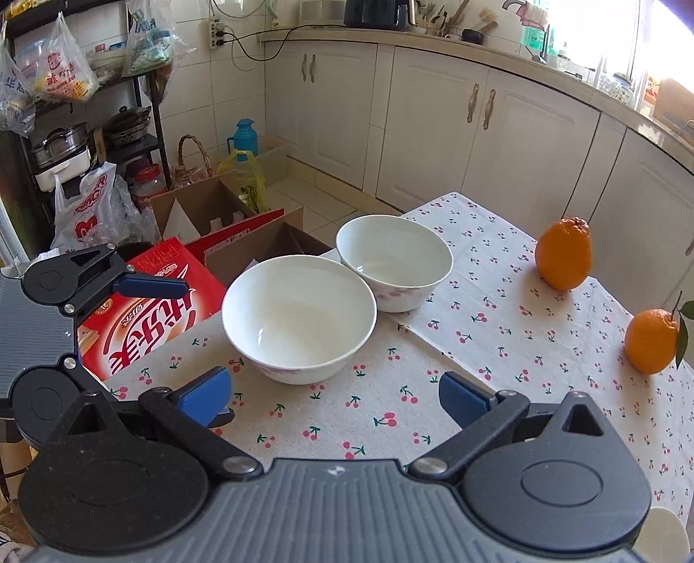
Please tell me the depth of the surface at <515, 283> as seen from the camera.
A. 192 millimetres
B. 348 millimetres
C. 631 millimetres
B.
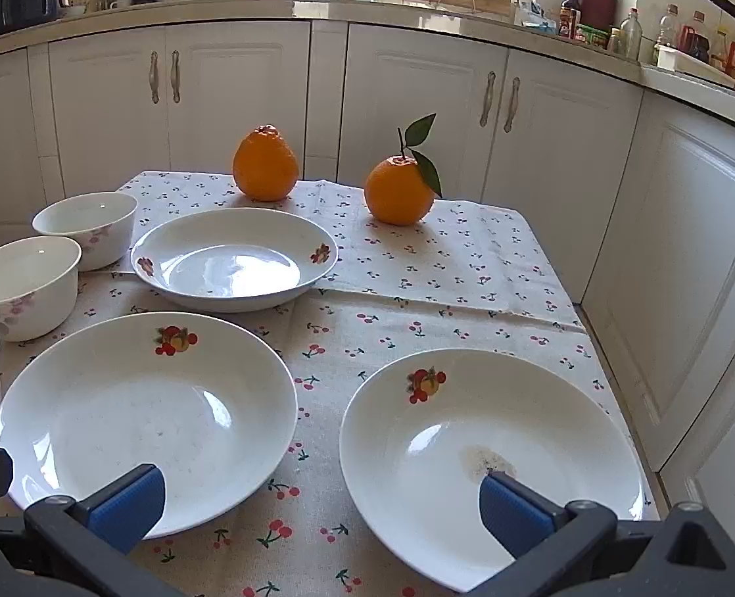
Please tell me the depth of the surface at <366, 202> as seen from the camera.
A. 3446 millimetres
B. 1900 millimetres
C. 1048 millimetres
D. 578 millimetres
D.
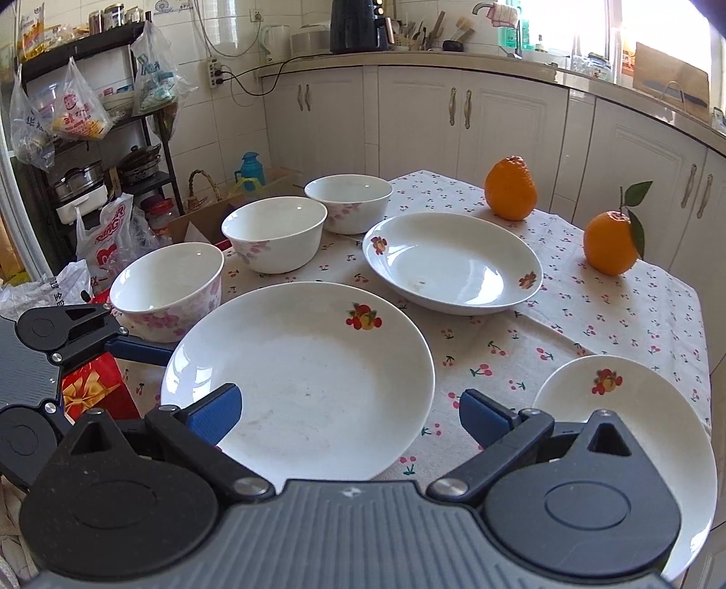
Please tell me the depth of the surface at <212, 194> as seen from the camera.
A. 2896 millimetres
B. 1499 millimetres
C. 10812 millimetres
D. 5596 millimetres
B.
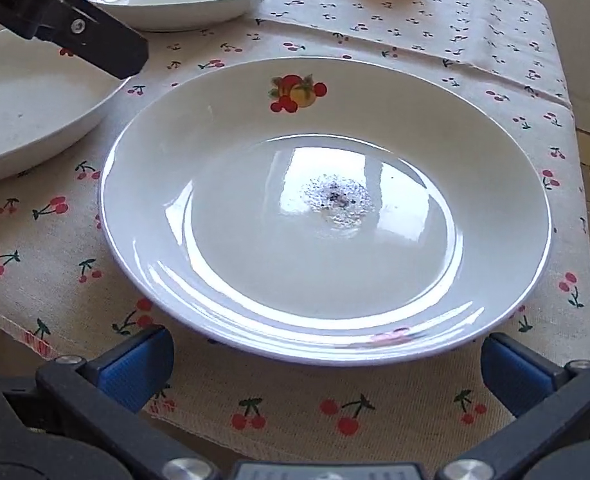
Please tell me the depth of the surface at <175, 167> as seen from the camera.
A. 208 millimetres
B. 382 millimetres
A.
